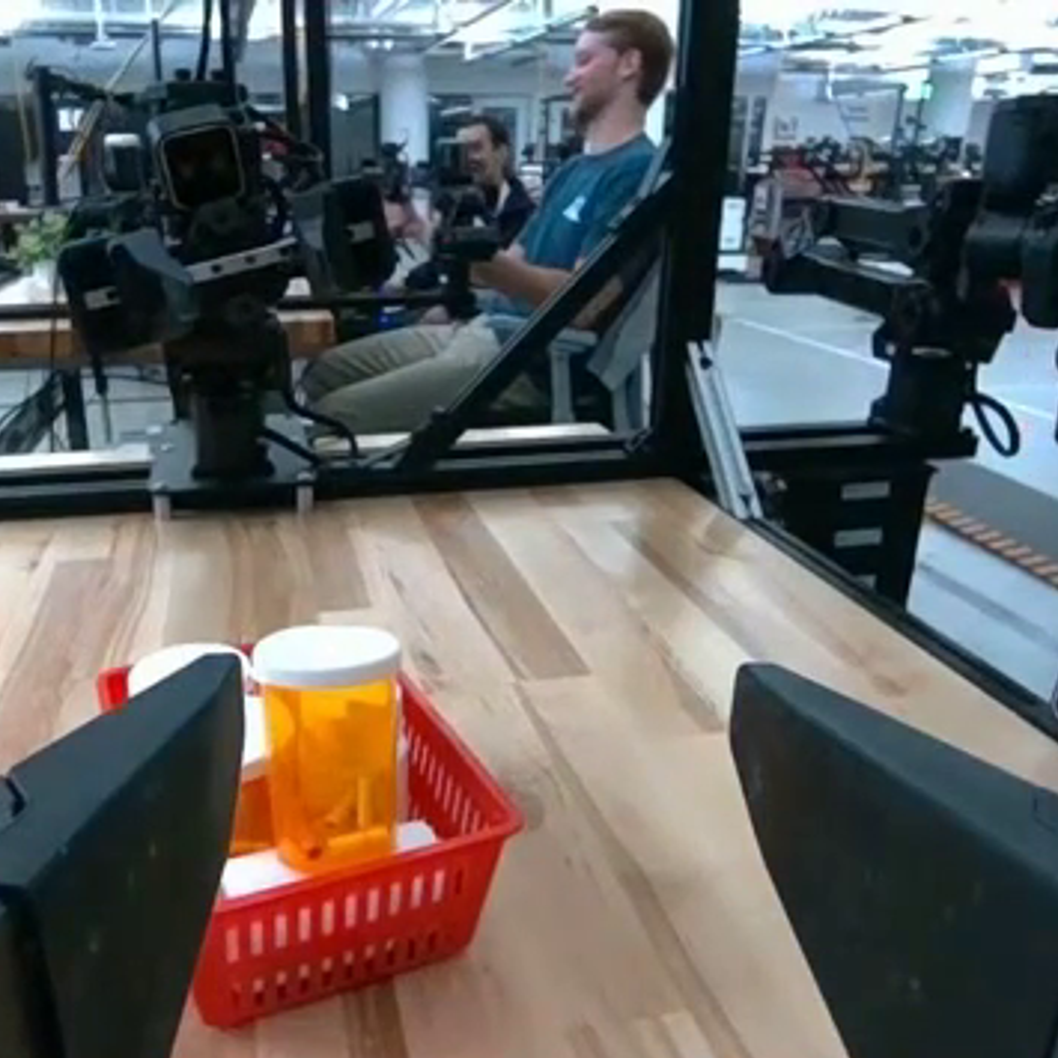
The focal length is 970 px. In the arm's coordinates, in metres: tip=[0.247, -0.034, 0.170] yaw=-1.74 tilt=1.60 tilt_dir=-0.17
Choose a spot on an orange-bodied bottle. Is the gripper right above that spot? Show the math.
Orange-bodied bottle: at (326, 746)
Going straight down, the gripper lands: below the picture
Offset right in the picture ≈ -0.039 m
Offset up in the picture ≈ 0.152 m
Picture right, in the arm's axes = (cos(yaw), sin(yaw)) = (cos(-1.74), sin(-1.74)) = (-0.168, -0.986)
Picture up, in the arm's axes = (-sin(yaw), cos(yaw)) = (0.986, -0.168)
Move = offset right × picture right + offset up × picture up = -0.039 × (-0.168, -0.986) + 0.152 × (0.986, -0.168) = (0.156, 0.013) m
New position = tip + move = (0.247, -0.034) + (0.156, 0.013) = (0.403, -0.021) m
Distance to move = √(0.156² + 0.013²) = 0.157 m
Lined up (within 0.02 m)? 0.157 ≥ 0.02, so no
